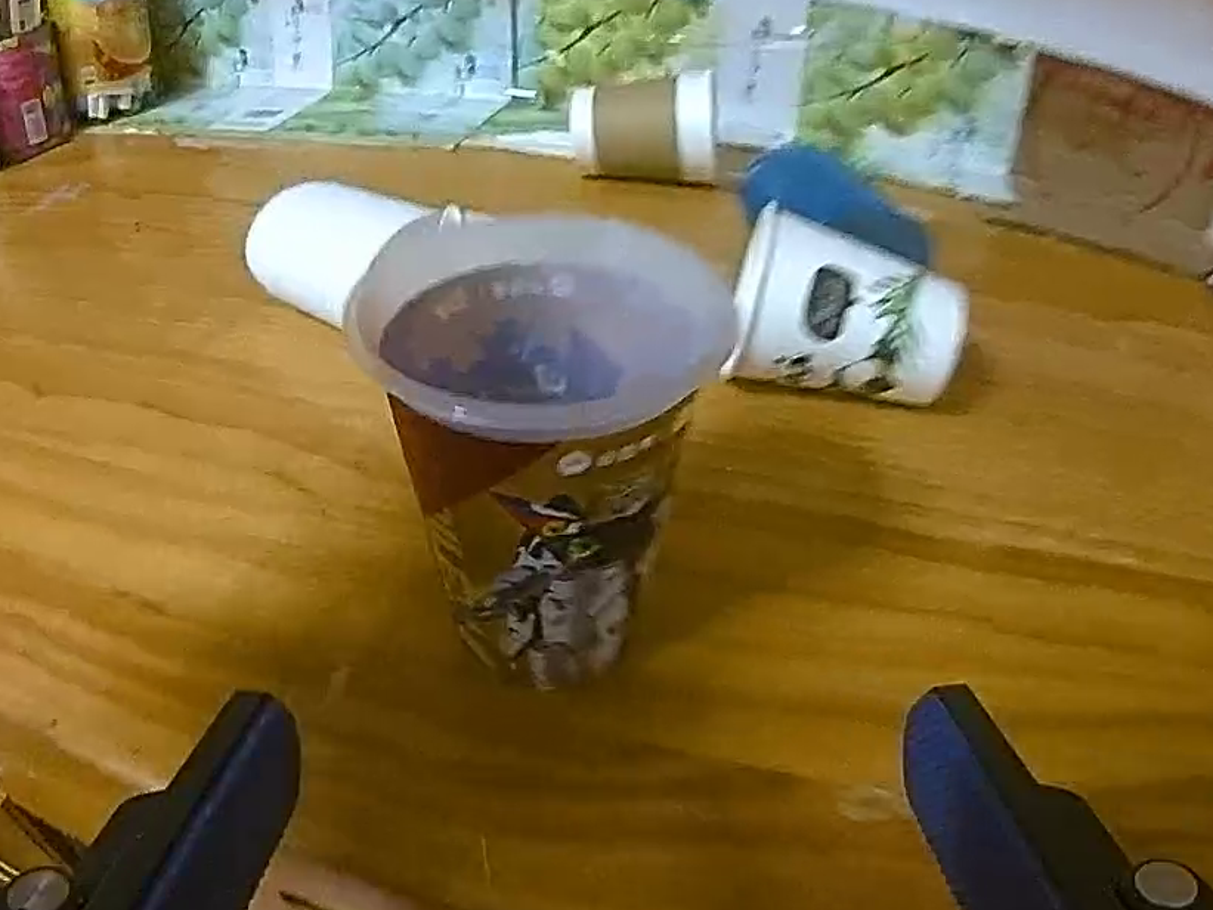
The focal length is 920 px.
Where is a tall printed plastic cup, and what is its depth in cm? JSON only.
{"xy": [537, 353], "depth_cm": 25.1}
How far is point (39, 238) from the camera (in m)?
0.474
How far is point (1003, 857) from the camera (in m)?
0.081
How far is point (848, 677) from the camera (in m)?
0.262
